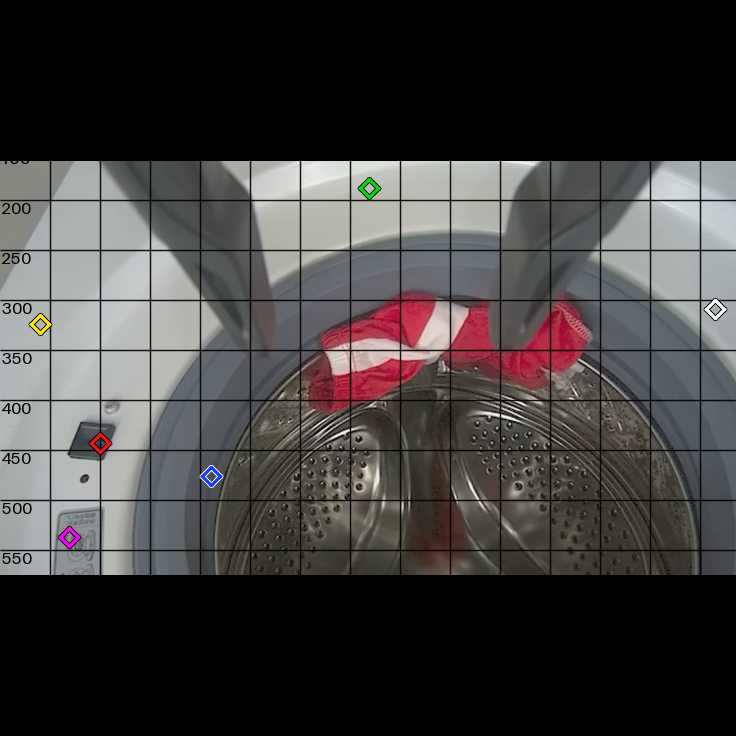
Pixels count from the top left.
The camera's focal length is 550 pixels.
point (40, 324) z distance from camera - 14 inches
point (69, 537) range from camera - 12 inches
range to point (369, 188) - 16 inches
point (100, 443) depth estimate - 13 inches
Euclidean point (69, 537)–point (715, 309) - 15 inches
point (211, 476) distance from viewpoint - 13 inches
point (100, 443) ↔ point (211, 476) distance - 3 inches
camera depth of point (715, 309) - 13 inches
